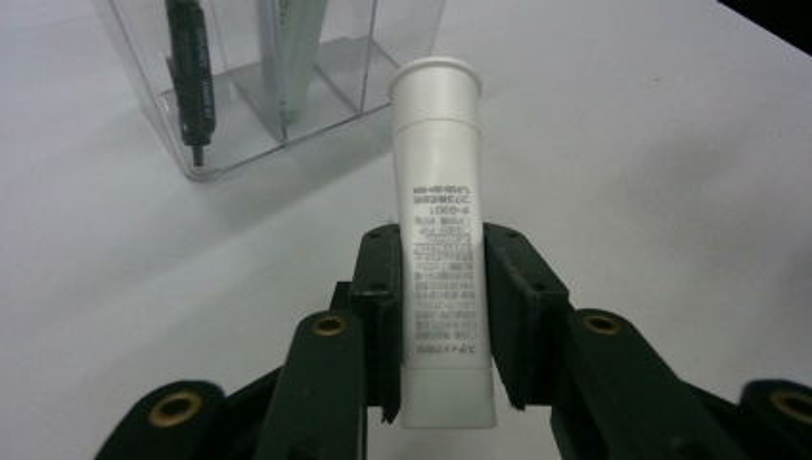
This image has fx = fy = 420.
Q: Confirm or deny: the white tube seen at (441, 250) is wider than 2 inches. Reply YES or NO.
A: NO
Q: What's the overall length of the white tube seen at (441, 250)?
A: I'd say 3.0 inches.
